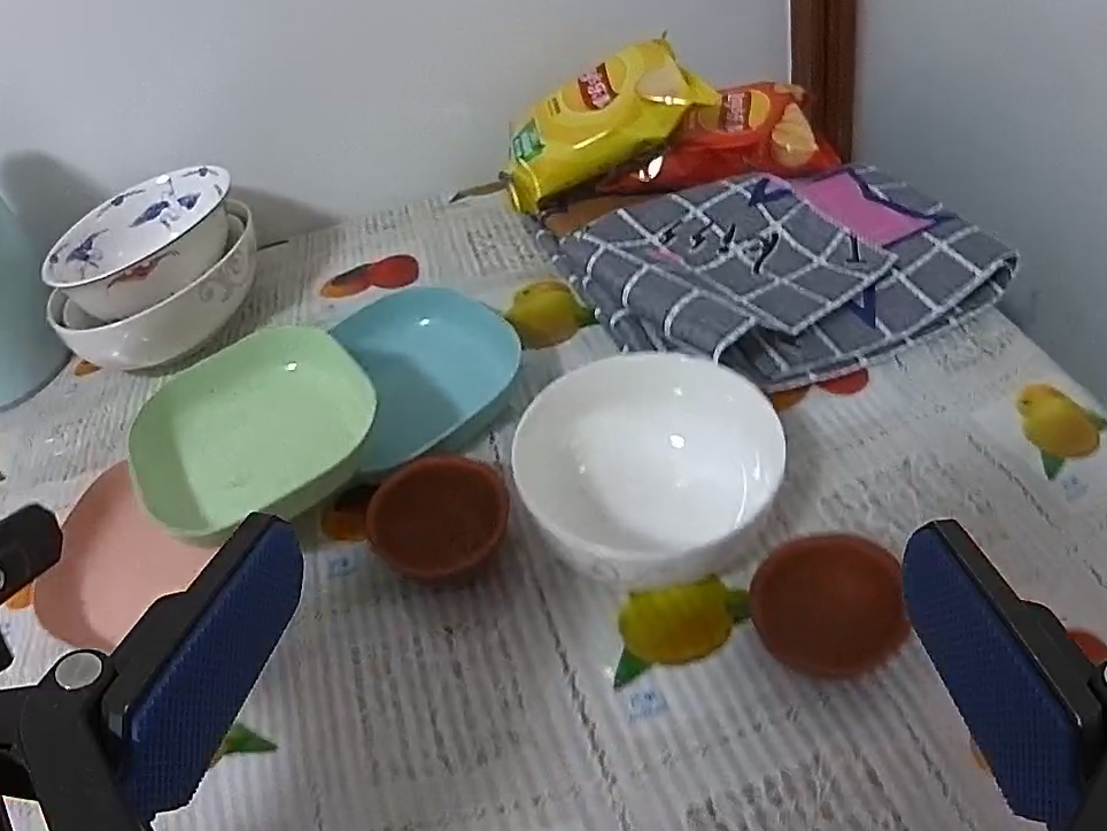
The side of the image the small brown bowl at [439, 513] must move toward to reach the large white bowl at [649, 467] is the right.
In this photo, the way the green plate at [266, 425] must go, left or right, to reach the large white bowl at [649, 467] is right.
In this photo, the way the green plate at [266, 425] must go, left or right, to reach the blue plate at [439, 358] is right.
